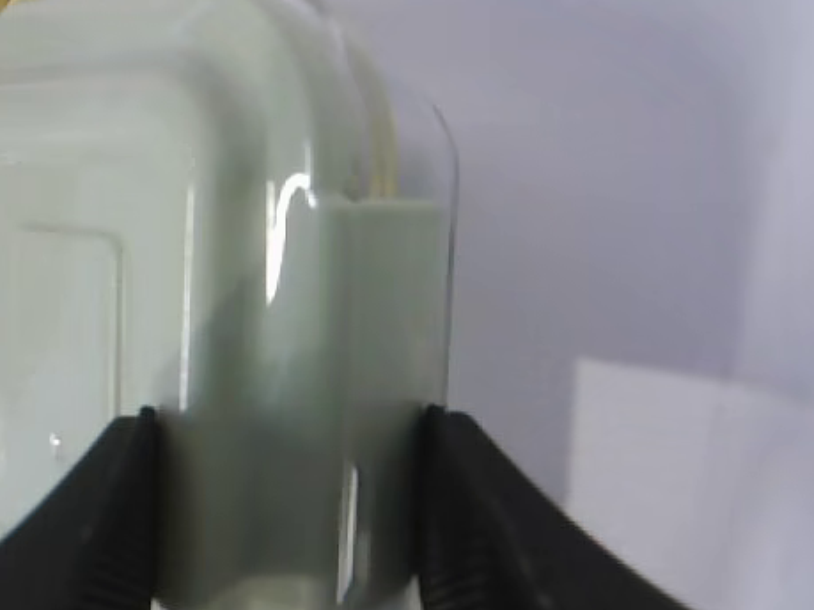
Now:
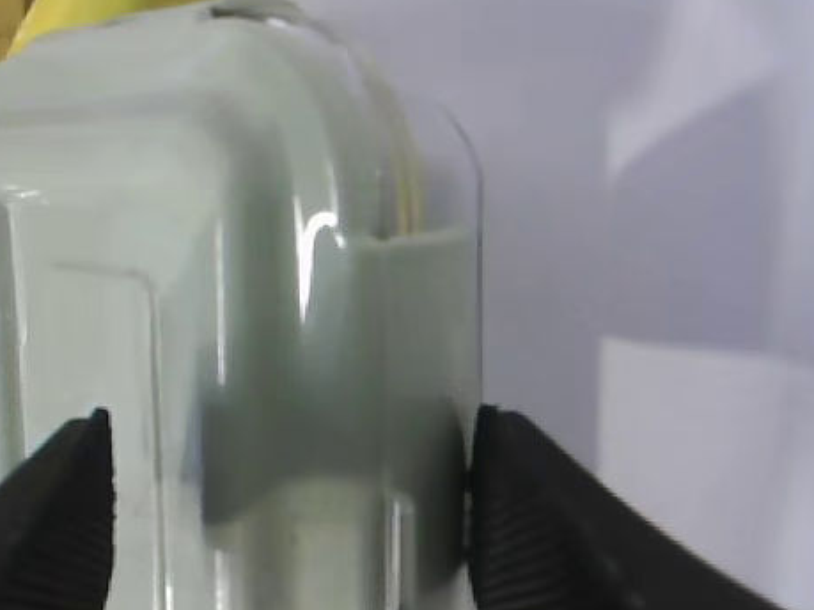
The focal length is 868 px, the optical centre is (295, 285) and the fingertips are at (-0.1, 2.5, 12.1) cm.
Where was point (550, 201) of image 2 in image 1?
[528, 205]
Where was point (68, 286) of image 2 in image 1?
[36, 246]
